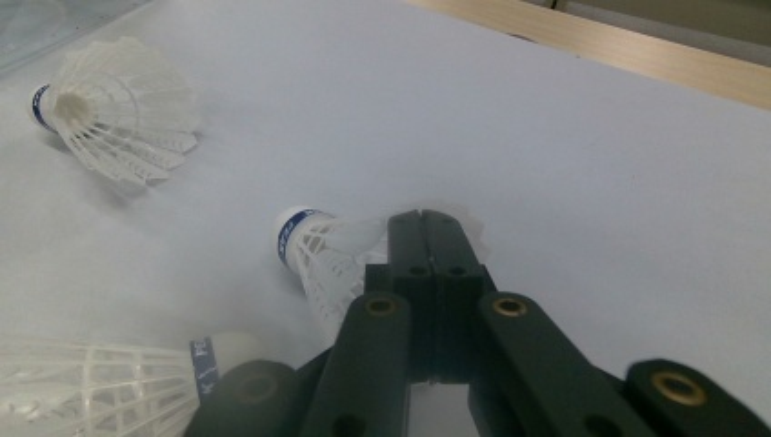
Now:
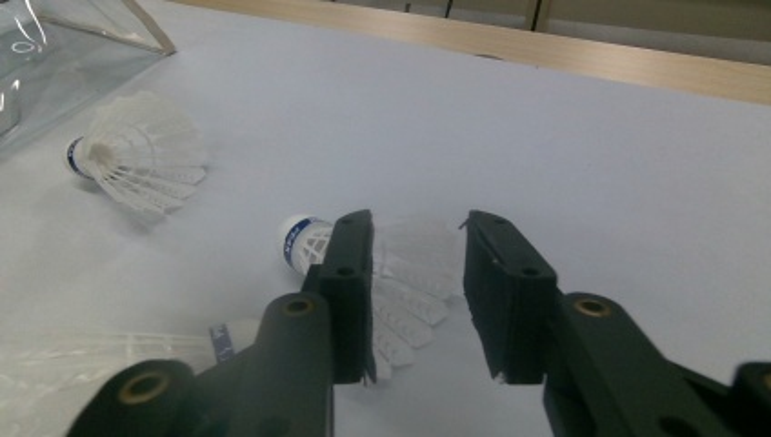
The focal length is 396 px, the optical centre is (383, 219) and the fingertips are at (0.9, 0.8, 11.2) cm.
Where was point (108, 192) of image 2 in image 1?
[77, 155]
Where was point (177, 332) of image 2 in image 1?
[152, 341]
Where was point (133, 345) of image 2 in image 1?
[92, 365]
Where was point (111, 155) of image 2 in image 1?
[87, 109]
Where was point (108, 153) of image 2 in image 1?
[82, 106]
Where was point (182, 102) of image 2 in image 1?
[175, 54]
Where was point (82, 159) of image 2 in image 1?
[49, 111]
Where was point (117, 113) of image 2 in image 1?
[94, 60]
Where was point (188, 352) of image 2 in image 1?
[162, 374]
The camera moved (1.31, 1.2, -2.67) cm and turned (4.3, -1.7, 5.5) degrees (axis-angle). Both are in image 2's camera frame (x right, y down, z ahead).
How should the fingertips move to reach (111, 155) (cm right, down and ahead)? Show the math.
In image 1: (87, 109)
Lens distortion: small
With the camera's turn undone = (87, 109) rotated by (-4.3, 1.7, -5.5) degrees = (102, 169)
Shift in y = 169 - 155 = 14 px
Pixels from centre = 169 - 219 = -50 px
Depth = (focal length * move down - pixels from centre * move ahead) / shift = (396 * 1.2 - (-50) * (-2.67)) / 14 = (475.2 - 133.5) / 14 = 341.7 / 14 = 24.4 cm
Right of the camera ≈ -17.0 cm
Down from the camera ≈ -3.9 cm
Offset = (right, down, depth) - fingertips = (-17.0, -3.9, 24.4) - (0.9, 0.8, 11.2) = (-17.9, -4.7, 13.2) cm
Is that point where the fingertips would close? no
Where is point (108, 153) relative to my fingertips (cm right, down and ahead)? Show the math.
In image 1: (82, 106)
Lens distortion: small
With the camera's turn undone = (82, 106) rotated by (-4.3, 1.7, -5.5) degrees = (97, 167)
Shift in y = 167 - 153 = 14 px
Pixels from centre = 167 - 219 = -52 px
Depth = (focal length * move down - pixels from centre * move ahead) / shift = (396 * 1.2 - (-52) * (-2.67)) / 14 = (475.2 - 138.84) / 14 = 336.36 / 14 = 24.0 cm
Right of the camera ≈ -16.9 cm
Down from the camera ≈ -4.0 cm
Offset = (right, down, depth) - fingertips = (-16.9, -4.0, 24.0) - (0.9, 0.8, 11.2) = (-17.8, -4.8, 12.8) cm
Is that point where the fingertips would close? no
